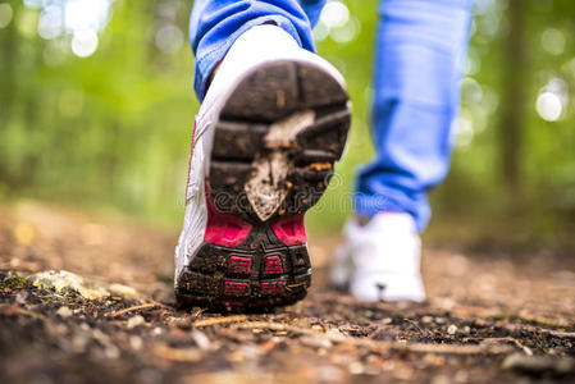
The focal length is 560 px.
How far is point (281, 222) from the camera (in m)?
0.41
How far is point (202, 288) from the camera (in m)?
0.41
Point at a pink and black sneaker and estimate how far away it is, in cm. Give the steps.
Position in the image: (258, 173)
Opposite edges: (227, 306), (291, 37)
Size in the image = √((291 − 227)² + (306 − 37)²) = 277 px
Real size ≈ 19.0 cm
Depth = focal length × real size / size in the image = 560 × 19.0 / 277 = 38.4 cm
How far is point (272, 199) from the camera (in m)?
0.39
